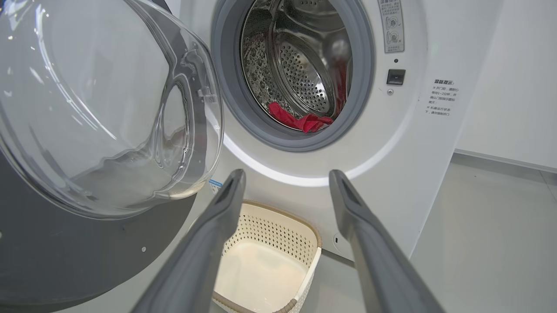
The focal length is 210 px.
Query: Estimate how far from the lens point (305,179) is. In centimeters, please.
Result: 44.8 cm.
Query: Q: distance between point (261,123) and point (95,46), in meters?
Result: 0.327 m.
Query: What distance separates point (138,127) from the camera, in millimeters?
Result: 210 mm.
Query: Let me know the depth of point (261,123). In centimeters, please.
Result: 47.8 cm.
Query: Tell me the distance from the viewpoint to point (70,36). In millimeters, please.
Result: 158 mm.
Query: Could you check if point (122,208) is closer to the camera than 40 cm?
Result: Yes.
